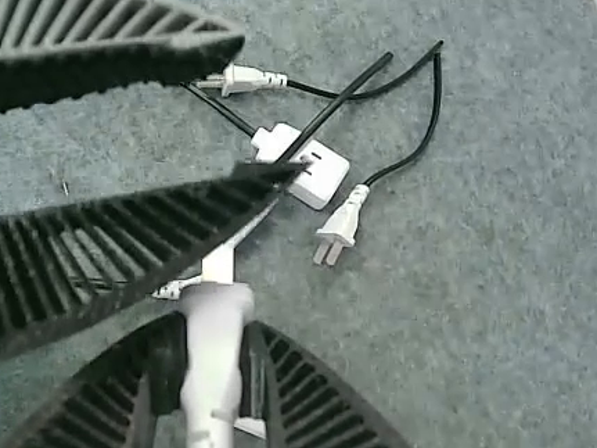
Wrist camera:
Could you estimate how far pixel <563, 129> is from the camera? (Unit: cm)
Estimated at 47.3 cm.

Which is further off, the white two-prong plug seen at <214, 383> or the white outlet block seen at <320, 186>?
It's the white outlet block.

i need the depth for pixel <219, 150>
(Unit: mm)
That's 373 mm.

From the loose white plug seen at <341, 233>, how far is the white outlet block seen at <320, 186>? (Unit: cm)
roughly 3.0 cm

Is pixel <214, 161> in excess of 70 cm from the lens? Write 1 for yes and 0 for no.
0

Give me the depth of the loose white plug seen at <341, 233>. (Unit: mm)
That's 359 mm.

